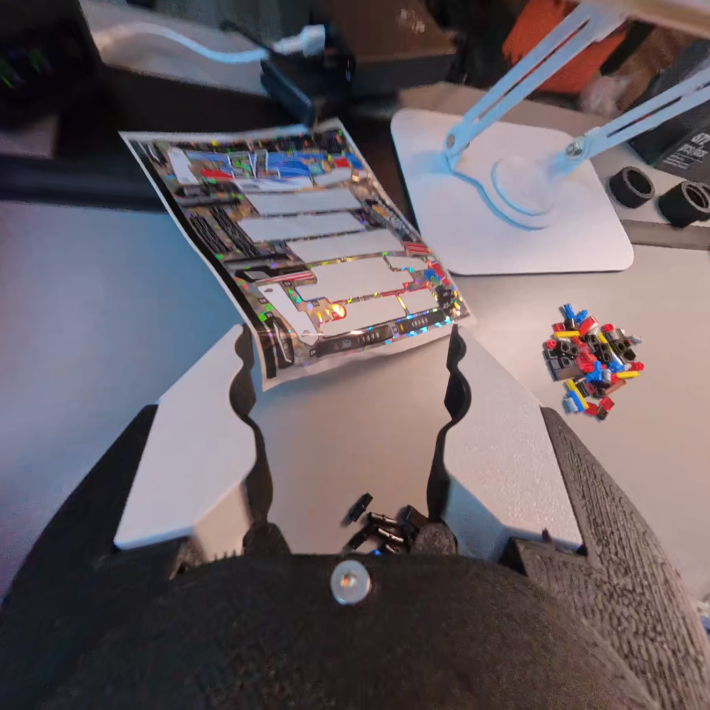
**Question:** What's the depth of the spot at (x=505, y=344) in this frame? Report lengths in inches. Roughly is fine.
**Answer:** 10 inches

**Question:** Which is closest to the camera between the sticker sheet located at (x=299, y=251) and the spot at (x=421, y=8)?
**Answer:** The sticker sheet located at (x=299, y=251)

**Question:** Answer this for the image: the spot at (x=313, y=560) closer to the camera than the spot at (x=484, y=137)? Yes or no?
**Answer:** Yes

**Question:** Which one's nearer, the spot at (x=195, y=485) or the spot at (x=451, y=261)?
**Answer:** The spot at (x=195, y=485)

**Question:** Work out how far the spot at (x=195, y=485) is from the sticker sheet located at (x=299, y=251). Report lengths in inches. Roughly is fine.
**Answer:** 7 inches

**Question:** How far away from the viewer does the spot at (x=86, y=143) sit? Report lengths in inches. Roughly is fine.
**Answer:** 8 inches

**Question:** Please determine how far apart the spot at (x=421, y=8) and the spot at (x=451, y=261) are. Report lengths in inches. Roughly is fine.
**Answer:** 8 inches

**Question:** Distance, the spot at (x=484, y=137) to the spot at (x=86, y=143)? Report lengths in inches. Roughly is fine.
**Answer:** 12 inches

